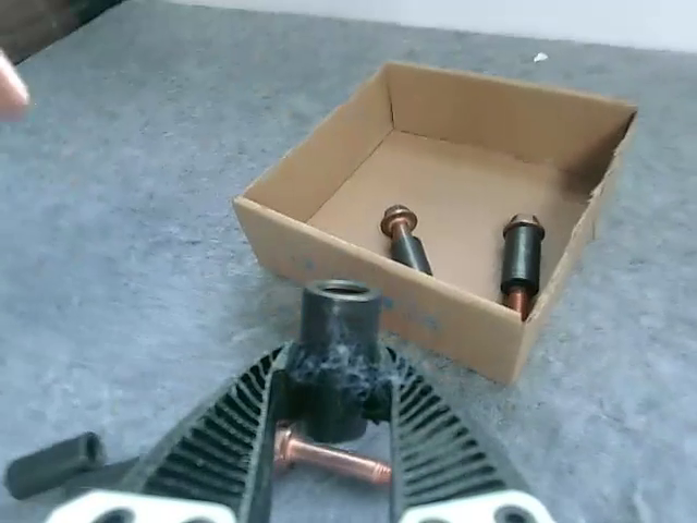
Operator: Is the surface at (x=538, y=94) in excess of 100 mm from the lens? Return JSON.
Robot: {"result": true}
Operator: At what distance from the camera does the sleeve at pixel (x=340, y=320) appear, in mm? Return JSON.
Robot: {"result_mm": 106}
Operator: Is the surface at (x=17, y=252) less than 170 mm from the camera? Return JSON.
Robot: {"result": false}
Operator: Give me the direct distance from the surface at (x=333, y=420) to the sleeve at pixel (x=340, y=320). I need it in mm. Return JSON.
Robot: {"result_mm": 22}
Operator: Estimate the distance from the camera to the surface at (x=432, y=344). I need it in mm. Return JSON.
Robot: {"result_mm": 224}
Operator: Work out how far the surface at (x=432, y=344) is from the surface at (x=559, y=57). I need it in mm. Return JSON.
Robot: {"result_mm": 278}
